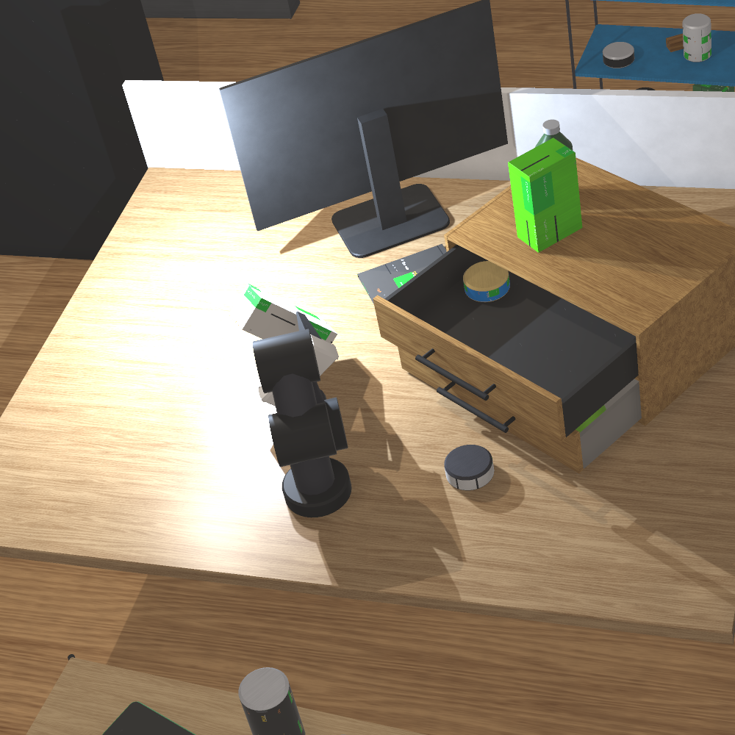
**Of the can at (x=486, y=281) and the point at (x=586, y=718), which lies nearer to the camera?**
The can at (x=486, y=281).

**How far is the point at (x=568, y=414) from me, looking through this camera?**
Around 2.73 metres.

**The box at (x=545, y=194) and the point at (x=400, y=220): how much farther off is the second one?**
Around 0.53 metres.

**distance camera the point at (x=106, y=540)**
Around 2.91 metres.

